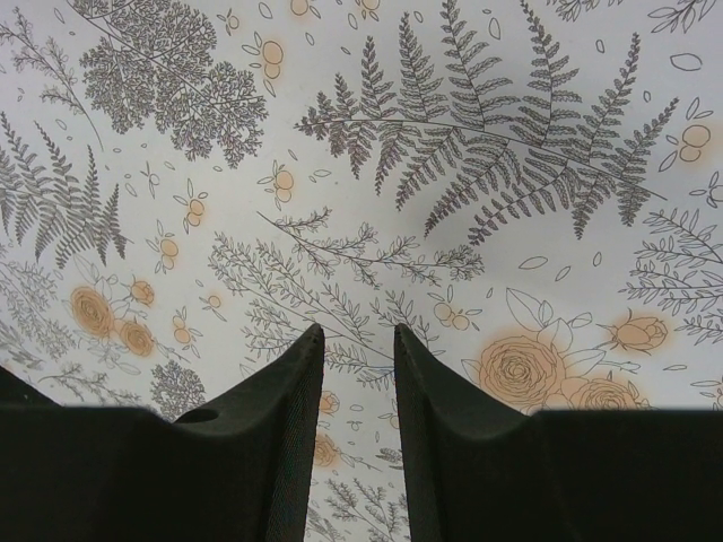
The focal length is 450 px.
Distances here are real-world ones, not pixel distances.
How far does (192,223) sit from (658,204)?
23.3 cm

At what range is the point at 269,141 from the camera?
0.225 metres

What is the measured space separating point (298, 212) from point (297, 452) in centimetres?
16.1

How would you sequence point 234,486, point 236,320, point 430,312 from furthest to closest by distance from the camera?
point 236,320 > point 430,312 > point 234,486

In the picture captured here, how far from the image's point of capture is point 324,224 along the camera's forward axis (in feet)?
0.755

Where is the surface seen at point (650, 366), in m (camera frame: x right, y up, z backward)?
(0.130, -0.041, -0.198)

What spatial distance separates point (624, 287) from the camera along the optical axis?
0.627ft

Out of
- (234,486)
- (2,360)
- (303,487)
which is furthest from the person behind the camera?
(2,360)

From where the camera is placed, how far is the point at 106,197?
275 mm

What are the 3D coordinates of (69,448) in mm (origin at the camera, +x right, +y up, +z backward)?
(-22, -13, -33)

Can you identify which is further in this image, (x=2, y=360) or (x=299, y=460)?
(x=2, y=360)

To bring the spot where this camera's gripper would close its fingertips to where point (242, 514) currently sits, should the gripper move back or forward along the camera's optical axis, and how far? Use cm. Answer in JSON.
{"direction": "back", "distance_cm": 9.0}

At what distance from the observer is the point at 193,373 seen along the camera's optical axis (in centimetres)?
30.1

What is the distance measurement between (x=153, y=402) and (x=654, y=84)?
35.2 cm

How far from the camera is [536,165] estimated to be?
18.7 cm

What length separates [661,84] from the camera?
163mm

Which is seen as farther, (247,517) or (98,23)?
(98,23)

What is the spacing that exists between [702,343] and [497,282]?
8.8 centimetres

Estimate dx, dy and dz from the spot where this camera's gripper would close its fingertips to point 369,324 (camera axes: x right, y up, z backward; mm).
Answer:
(6, -7, -92)

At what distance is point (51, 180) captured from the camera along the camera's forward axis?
0.940 feet

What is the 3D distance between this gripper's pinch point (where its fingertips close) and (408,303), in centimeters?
8.4

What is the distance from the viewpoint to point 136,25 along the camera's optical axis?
22.8cm

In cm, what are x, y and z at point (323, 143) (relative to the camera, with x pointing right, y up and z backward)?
(-1.9, 6.4, -21.6)

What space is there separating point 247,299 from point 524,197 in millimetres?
163

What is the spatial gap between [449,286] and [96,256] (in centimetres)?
23.5

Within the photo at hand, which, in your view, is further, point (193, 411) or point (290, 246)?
point (290, 246)

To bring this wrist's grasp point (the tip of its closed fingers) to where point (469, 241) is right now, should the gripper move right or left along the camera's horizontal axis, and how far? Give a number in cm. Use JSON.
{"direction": "right", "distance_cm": 5.2}
